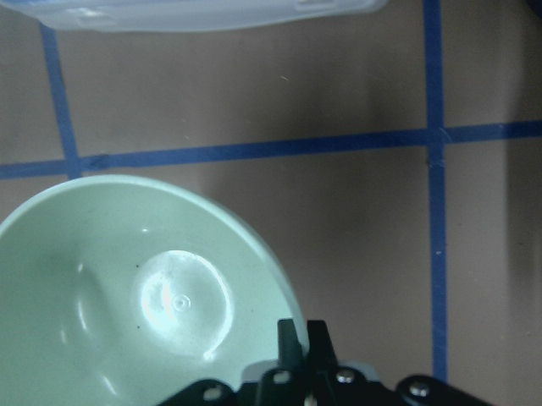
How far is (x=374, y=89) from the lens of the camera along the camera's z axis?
0.24 metres

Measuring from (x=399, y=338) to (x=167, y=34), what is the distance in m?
0.25

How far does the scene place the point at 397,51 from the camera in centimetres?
23.3

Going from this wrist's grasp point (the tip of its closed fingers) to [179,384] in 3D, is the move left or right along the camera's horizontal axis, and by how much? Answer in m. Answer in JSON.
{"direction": "left", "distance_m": 0.058}

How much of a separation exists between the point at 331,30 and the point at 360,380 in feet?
0.65

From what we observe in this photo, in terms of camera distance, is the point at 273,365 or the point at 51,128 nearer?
the point at 273,365

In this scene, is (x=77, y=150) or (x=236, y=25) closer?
(x=236, y=25)

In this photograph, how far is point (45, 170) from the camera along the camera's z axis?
0.27m

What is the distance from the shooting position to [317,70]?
239 millimetres

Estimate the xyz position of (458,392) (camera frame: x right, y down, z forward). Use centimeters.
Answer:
(4.9, 5.1, 10.4)

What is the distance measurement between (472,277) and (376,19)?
173 mm

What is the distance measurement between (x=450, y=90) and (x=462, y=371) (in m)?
0.19

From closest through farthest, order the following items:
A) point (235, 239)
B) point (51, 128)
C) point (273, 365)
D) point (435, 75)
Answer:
point (273, 365) < point (235, 239) < point (435, 75) < point (51, 128)

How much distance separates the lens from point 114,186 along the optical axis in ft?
0.50

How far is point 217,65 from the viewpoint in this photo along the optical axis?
244 mm

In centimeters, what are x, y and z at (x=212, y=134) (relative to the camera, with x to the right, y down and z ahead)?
(-4.1, -4.3, 25.2)

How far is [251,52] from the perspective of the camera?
0.791 feet

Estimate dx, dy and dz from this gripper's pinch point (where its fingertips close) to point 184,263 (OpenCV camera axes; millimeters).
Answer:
(-55, -30, 29)

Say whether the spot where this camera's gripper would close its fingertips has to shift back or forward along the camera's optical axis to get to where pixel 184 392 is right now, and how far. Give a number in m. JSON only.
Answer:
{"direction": "back", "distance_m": 0.053}

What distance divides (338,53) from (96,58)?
0.15 m

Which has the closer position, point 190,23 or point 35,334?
point 35,334

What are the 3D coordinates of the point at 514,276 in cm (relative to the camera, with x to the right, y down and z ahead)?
(15.2, 4.9, 25.0)

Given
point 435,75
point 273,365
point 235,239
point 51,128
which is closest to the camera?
point 273,365

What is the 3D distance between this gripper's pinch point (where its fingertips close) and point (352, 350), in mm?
124

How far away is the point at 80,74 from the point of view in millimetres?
253

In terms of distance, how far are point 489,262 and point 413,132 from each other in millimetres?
97

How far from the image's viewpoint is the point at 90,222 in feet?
0.55
